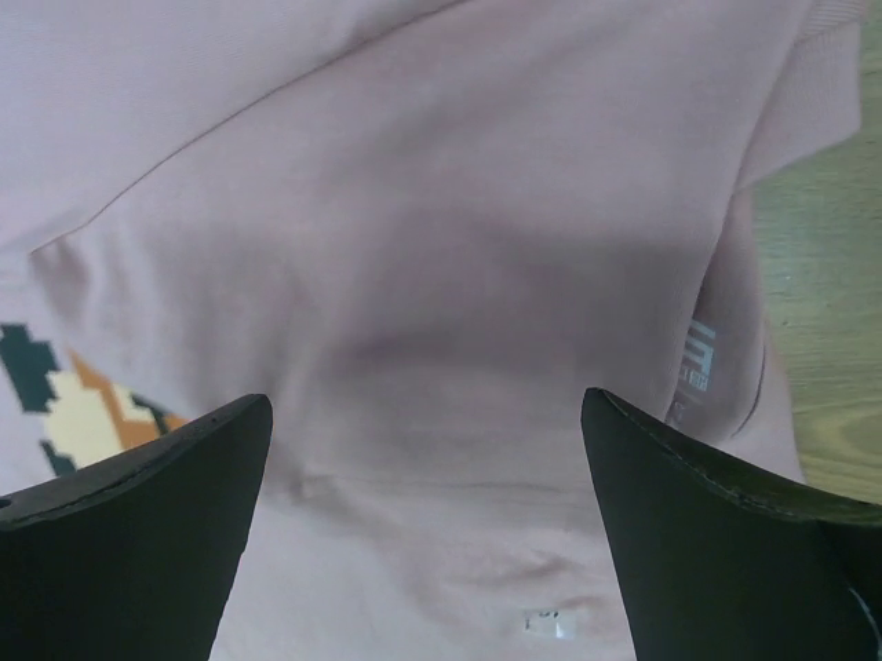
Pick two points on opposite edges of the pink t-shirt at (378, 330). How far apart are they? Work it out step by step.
True size ≈ 25.2 cm
Endpoints: (28, 330), (765, 330)
Size in the image = 765 − 28 = 737 px
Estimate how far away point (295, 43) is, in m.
0.141
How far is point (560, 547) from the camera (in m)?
0.198
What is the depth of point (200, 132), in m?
0.157
